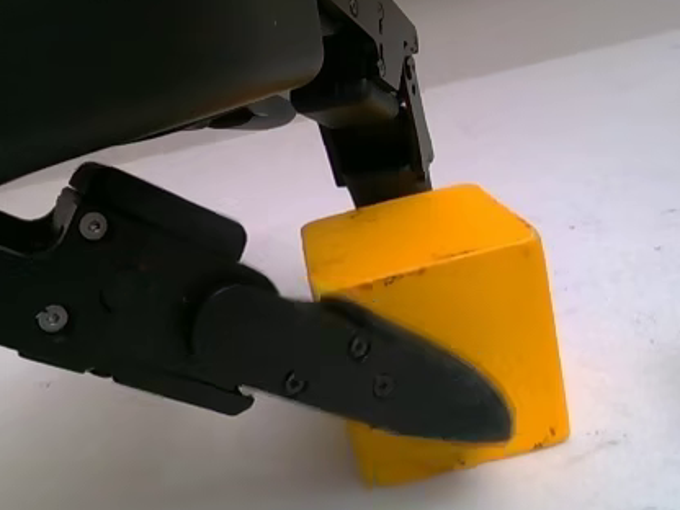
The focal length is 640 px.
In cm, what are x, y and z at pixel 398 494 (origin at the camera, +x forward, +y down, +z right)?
(15.2, 5.5, 1.3)

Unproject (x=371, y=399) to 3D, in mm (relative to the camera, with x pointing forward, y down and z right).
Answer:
(106, 23, 5)

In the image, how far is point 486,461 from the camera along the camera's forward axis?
154mm

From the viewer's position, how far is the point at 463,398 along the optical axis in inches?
4.73

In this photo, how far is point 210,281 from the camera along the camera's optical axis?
0.296 feet

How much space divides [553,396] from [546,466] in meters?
0.017

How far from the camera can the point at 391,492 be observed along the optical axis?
15.2cm

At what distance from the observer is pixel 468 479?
0.498ft

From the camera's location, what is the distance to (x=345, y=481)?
15.8cm

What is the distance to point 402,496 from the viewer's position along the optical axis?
151 millimetres

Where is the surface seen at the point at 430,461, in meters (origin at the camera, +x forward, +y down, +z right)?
(0.153, 0.047, 0.020)

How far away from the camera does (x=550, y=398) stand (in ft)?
0.481

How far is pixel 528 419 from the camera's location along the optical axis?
0.149m
